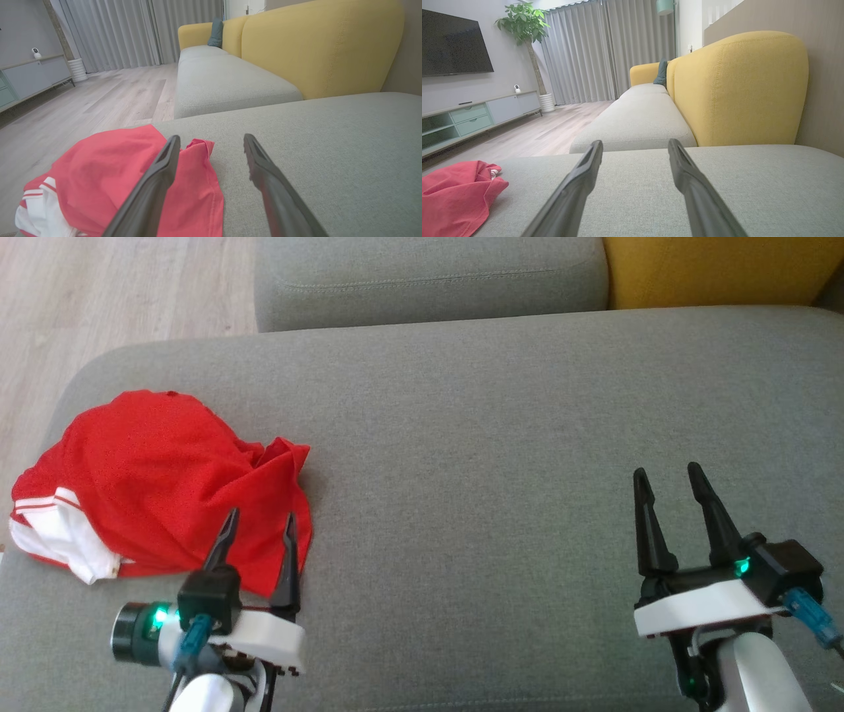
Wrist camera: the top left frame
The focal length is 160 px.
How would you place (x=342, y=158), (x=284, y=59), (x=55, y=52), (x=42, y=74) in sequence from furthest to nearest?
(x=55, y=52) → (x=42, y=74) → (x=284, y=59) → (x=342, y=158)

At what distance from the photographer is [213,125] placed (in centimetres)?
41.2

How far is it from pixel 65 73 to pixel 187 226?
3127 mm

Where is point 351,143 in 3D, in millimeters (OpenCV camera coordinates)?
(268, 34, 297)

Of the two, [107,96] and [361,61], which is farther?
[107,96]

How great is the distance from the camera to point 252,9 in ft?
6.174

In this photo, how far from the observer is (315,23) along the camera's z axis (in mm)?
620

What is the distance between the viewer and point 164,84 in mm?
2132

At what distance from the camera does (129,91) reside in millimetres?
1969

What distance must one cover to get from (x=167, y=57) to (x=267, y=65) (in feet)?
9.739

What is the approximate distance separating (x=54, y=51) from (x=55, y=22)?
443 millimetres

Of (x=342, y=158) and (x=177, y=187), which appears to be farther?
(x=342, y=158)

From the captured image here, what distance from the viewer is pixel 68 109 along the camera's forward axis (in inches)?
65.05

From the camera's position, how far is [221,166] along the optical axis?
28.0 centimetres

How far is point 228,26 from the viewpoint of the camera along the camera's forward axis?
188.6cm

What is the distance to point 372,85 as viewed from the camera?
24.72 inches

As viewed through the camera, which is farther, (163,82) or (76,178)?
(163,82)

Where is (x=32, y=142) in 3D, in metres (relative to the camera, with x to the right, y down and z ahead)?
(-1.344, 0.125, 1.145)

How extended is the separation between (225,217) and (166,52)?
377.2cm

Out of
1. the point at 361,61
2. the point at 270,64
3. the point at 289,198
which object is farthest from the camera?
the point at 270,64

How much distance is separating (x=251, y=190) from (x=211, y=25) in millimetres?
2784

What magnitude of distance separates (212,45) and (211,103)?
1947mm

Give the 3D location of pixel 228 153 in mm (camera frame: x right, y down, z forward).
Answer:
(33, 54, 305)
